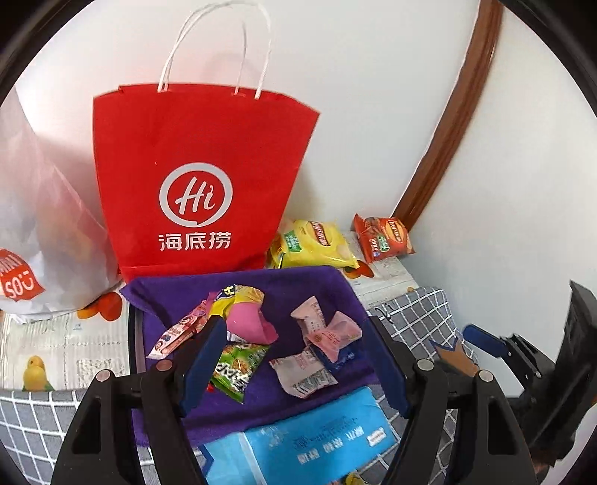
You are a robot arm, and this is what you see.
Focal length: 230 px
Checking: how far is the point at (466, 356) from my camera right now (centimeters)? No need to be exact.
About 37 cm.
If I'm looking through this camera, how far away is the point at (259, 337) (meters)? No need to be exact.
0.24 m.
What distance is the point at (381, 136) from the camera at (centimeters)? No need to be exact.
Approximately 43 cm.
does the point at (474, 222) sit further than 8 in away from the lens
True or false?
true
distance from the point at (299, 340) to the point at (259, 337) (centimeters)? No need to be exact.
~9 cm
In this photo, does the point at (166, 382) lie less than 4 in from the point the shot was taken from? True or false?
true
